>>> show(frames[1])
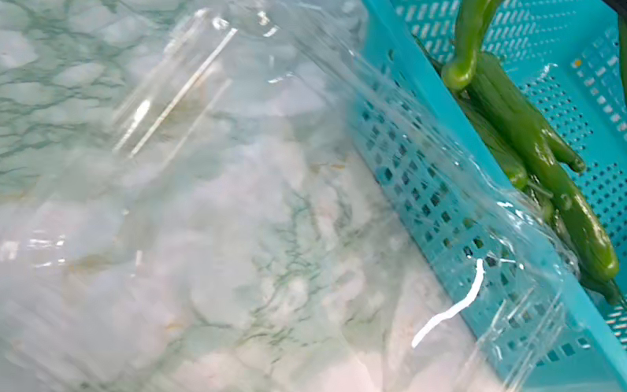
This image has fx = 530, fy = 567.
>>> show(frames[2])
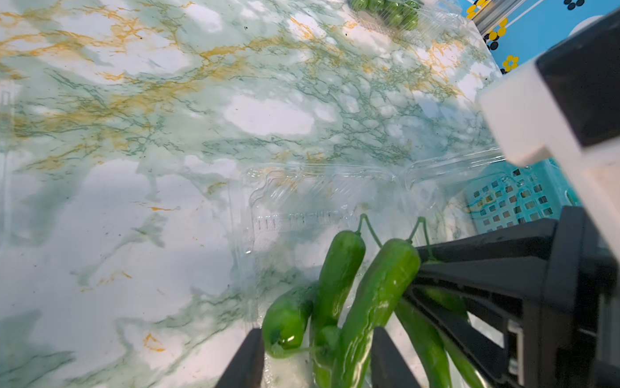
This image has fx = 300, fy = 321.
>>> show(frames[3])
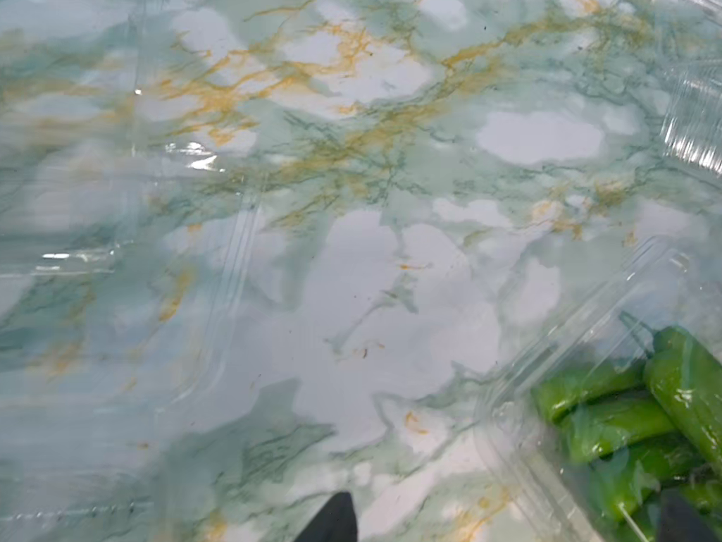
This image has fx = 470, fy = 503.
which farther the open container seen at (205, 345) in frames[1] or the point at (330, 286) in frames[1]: the point at (330, 286) in frames[1]
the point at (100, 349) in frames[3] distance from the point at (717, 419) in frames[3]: 273 mm
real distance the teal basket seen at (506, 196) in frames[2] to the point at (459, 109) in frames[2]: 187 mm
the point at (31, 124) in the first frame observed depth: 274 mm
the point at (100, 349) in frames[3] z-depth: 241 mm
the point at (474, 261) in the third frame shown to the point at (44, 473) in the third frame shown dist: 194 mm
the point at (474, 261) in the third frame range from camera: 251 mm
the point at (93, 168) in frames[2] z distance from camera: 183 mm
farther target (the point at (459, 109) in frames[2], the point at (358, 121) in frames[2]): the point at (459, 109) in frames[2]
